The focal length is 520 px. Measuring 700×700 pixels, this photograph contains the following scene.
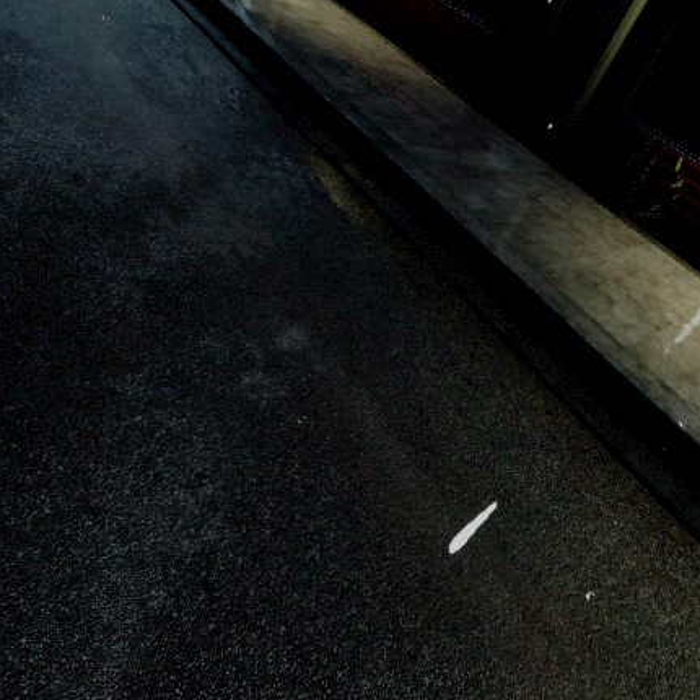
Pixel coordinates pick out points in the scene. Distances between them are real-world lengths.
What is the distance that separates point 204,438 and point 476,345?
6.58ft

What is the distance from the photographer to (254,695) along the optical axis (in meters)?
1.96

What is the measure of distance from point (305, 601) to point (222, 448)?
2.57 feet

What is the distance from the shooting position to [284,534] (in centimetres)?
238

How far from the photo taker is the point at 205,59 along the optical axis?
5950mm

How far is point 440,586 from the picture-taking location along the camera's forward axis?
2402 mm

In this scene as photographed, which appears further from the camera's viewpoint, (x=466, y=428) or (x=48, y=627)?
(x=466, y=428)

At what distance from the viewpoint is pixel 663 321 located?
4357 millimetres

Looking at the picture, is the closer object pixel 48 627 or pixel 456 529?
pixel 48 627

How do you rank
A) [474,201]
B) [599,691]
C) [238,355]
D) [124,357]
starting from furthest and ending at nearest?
[474,201] → [238,355] → [124,357] → [599,691]

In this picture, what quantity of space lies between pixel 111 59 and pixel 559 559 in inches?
225

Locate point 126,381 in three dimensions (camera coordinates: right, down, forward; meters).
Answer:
(-1.06, 0.14, 2.69)

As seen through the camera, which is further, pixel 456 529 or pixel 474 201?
pixel 474 201

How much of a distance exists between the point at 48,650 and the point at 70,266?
6.47ft

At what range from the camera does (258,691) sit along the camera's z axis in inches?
77.7

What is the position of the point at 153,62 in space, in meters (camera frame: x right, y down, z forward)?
(-1.98, -2.97, 5.43)

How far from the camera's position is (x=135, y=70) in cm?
515

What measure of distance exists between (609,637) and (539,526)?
1.87ft

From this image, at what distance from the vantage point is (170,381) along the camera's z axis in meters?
2.76

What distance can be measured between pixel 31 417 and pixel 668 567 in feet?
10.8

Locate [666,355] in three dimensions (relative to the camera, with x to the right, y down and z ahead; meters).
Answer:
(2.57, 0.04, 3.94)

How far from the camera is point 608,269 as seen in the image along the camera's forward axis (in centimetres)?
477

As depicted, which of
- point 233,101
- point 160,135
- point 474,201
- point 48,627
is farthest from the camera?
point 233,101
